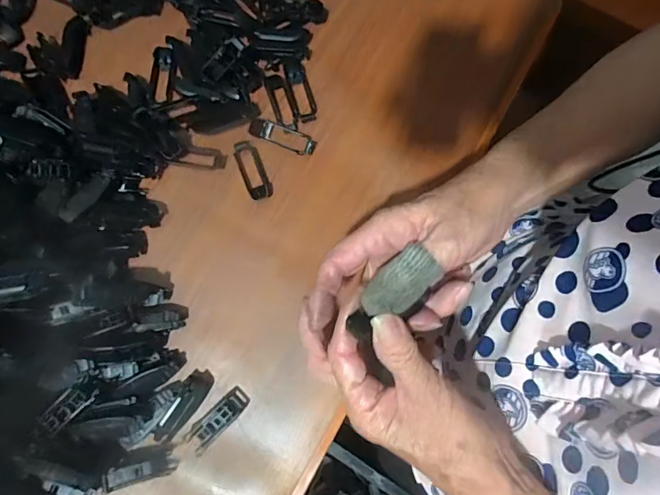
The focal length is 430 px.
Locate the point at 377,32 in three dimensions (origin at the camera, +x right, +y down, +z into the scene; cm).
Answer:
(4.6, -21.0, 41.8)

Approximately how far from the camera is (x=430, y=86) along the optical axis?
15.80 inches

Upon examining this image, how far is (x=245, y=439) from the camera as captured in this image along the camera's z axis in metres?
0.33

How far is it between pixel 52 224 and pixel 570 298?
0.37 metres

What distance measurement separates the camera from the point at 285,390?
335mm

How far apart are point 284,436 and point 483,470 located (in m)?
0.16

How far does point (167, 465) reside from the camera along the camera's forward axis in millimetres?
316

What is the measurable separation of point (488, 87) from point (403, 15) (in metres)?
0.11

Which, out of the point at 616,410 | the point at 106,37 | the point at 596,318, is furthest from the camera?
the point at 106,37

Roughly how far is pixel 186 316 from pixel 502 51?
1.283 ft

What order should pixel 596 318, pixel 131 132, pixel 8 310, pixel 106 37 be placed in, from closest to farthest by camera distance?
pixel 596 318 → pixel 8 310 → pixel 131 132 → pixel 106 37

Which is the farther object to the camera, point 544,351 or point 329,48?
point 329,48

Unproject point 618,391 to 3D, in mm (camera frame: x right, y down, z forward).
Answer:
(157, 78, 233)

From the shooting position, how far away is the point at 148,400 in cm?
31.7

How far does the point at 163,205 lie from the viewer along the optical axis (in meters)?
0.36

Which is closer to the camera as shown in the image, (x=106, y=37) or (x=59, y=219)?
(x=59, y=219)

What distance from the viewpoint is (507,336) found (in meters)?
0.32

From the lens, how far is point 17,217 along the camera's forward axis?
305 mm

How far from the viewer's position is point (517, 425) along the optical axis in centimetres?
29.0

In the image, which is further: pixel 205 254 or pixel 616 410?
pixel 205 254

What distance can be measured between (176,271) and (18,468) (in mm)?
165

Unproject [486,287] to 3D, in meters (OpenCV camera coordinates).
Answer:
(0.138, 0.035, 0.377)

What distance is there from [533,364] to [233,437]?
226mm
